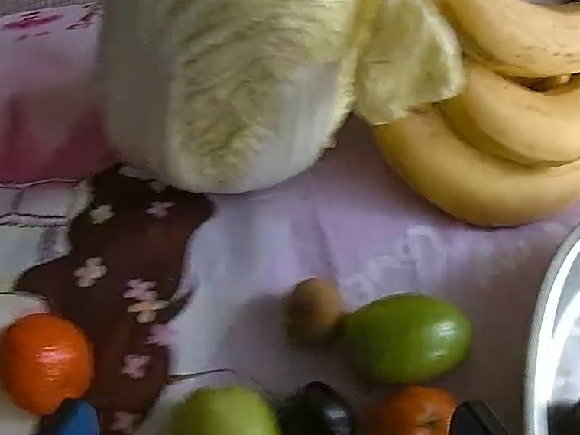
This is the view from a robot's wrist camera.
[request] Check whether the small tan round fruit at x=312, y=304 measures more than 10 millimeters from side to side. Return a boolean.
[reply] True
